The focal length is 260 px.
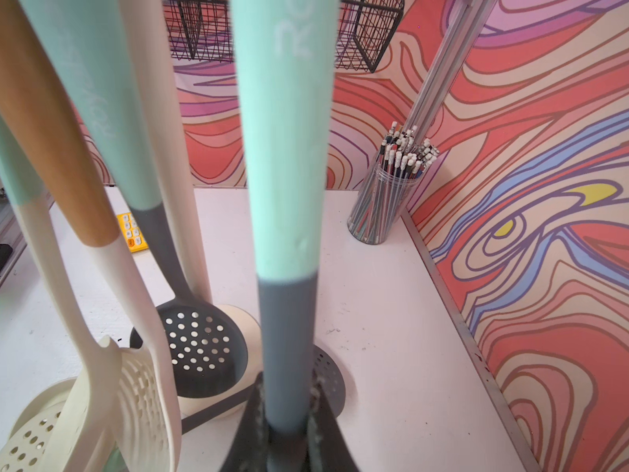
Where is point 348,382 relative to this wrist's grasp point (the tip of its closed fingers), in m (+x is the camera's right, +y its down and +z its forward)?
(0.055, 0.139, 0.279)

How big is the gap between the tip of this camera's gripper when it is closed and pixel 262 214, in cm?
7.2

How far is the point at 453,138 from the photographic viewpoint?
1.735 feet

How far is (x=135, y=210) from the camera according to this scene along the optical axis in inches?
3.99

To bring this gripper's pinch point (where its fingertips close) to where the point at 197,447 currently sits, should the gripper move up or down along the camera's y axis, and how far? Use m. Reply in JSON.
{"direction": "down", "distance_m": 0.178}

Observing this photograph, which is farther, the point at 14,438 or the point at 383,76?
the point at 383,76

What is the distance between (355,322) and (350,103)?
393 mm

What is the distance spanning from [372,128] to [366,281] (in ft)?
1.029

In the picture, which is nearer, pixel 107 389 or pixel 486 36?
pixel 107 389

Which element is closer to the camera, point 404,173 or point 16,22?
point 16,22

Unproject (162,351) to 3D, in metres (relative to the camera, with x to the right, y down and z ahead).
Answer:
(-0.103, 0.072, 0.167)

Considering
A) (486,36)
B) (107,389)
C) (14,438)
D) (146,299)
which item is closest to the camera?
(146,299)

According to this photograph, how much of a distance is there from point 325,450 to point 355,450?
335 millimetres

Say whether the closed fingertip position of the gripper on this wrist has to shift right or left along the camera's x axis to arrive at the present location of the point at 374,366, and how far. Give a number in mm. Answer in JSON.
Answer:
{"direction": "right", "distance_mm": 95}

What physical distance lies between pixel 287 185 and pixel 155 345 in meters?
0.168

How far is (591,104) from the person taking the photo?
1.125 ft

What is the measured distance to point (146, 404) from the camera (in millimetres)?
214

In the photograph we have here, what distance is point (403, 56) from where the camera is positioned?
501 millimetres

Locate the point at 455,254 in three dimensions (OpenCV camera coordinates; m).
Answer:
(0.256, 0.032, 0.526)

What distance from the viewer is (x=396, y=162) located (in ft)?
1.380

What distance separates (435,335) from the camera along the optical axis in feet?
1.476

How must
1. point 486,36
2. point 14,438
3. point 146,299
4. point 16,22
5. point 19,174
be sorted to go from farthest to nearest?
point 486,36, point 14,438, point 146,299, point 19,174, point 16,22

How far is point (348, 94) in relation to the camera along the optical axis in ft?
1.737

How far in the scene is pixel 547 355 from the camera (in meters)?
0.384

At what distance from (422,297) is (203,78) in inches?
21.13

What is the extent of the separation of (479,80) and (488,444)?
50.4cm

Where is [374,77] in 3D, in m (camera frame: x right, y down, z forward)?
(0.109, -0.280, 0.515)
